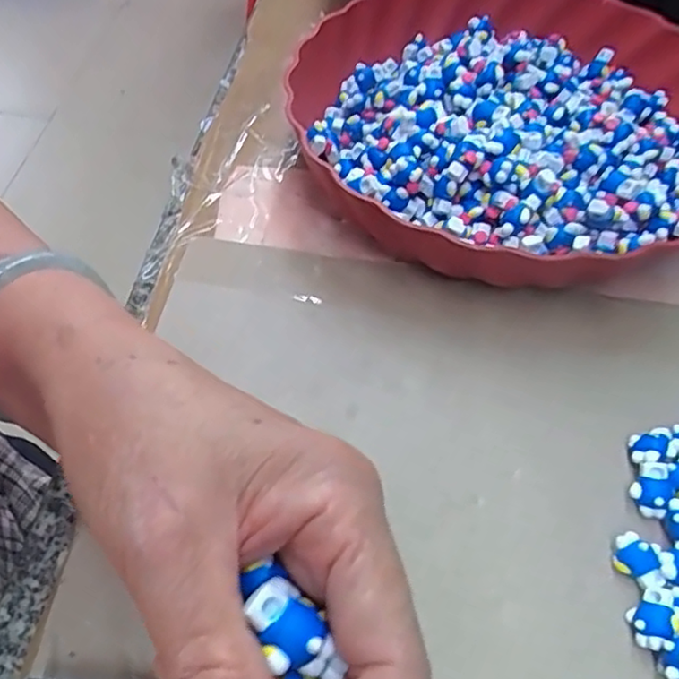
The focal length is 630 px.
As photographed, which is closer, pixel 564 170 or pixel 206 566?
pixel 206 566

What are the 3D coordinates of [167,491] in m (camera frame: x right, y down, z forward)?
(-0.037, 0.033, 0.131)

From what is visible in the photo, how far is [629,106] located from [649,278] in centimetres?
12.4

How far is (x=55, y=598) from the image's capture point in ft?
0.731

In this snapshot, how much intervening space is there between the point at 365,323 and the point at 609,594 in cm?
16.2

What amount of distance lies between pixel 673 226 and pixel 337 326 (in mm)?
176

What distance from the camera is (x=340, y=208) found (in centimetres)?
36.4

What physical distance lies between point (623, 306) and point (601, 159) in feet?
0.251

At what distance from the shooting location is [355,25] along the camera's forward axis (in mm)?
426

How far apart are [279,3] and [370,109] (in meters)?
0.223

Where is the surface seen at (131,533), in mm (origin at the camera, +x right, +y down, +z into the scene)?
(-44, 41, 127)

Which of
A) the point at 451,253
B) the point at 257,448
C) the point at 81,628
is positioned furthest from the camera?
the point at 451,253

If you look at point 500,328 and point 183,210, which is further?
point 183,210

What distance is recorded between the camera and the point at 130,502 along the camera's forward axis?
0.427 feet

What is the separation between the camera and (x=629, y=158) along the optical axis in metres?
0.368

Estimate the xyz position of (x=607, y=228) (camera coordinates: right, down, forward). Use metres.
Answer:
(0.130, -0.052, 0.338)

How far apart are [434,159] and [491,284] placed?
71mm

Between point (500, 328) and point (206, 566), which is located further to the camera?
point (500, 328)

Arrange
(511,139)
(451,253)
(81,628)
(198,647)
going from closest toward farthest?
(198,647) → (81,628) → (451,253) → (511,139)

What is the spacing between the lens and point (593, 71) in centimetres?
43.9

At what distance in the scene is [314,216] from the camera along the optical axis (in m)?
0.371

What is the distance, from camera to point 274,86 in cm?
44.9

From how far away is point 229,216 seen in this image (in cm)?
36.2
